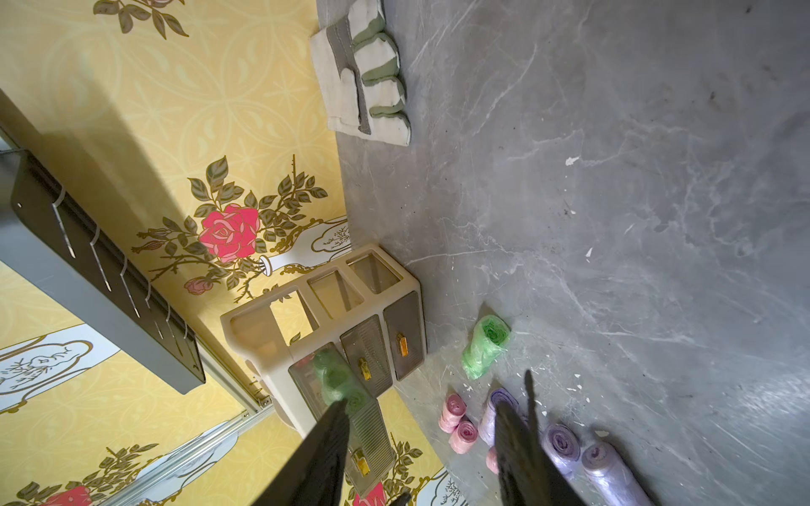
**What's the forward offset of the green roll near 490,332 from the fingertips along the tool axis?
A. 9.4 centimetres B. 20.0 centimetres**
B.

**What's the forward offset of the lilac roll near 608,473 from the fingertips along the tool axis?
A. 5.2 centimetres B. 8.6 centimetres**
B.

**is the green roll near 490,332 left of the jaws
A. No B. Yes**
A.

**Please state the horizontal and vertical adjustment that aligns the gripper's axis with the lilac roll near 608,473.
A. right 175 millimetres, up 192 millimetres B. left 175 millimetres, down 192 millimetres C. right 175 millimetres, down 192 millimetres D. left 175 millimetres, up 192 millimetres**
C.

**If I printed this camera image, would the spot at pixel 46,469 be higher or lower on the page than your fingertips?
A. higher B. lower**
B.

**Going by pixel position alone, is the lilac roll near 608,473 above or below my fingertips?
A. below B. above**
A.

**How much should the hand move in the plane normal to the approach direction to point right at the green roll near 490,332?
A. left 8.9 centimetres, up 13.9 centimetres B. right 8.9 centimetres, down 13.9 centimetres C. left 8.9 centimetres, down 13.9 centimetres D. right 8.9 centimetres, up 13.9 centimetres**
B.

